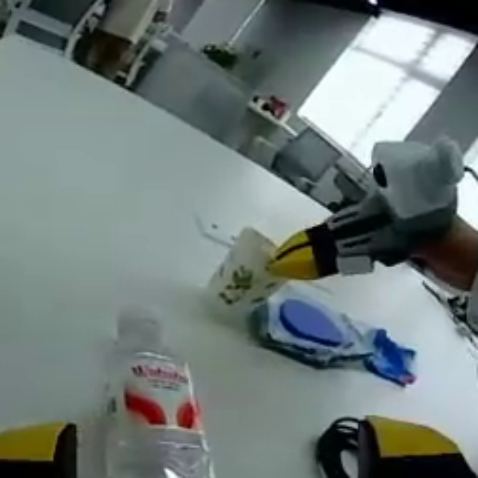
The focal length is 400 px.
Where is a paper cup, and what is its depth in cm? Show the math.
Location: (240, 282)
Edge pixels: (223, 261), (272, 294)
Size in pixels = sqrt((272 - 223)**2 + (294 - 261)**2) = 59 px
True size ~ 6.0 cm
Depth = focal length * true size / size in pixels = 400 * 6.0 / 59 = 40.7 cm
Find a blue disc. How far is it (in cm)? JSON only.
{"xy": [305, 320], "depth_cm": 49.8}
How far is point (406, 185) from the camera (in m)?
0.303
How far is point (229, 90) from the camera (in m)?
1.685
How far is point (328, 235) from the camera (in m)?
0.366
